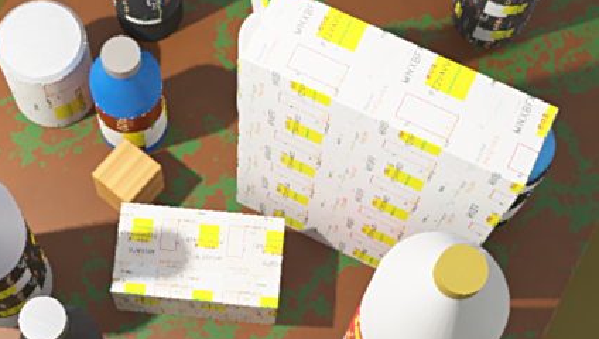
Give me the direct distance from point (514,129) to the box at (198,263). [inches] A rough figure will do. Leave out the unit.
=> 12
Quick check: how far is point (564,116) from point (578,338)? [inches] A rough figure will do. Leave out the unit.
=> 26
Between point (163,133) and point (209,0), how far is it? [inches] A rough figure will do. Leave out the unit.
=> 6
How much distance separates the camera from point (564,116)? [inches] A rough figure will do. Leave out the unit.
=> 44
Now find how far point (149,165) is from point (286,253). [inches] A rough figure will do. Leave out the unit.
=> 6
